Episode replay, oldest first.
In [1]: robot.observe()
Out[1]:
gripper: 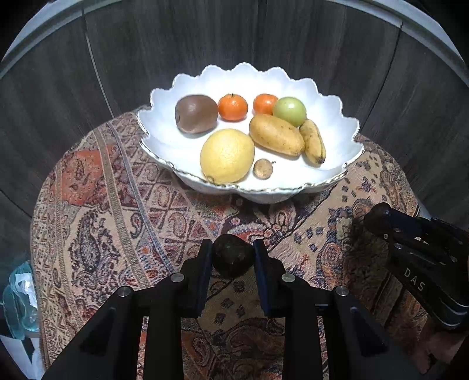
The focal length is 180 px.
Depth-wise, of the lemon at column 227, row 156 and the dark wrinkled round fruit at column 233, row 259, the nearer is the dark wrinkled round fruit.
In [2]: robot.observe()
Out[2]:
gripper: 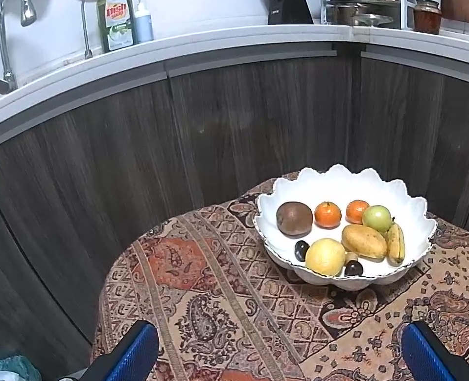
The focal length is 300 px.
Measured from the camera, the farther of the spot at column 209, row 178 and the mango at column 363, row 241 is the spot at column 209, row 178.
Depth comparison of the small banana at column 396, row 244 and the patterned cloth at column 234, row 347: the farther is the small banana.
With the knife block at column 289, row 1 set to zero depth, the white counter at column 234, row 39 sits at -45.1 centimeters.
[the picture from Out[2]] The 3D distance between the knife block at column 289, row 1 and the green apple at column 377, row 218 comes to 94.5 centimeters.
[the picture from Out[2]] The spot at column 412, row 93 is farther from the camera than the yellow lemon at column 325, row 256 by 15.4 centimeters.
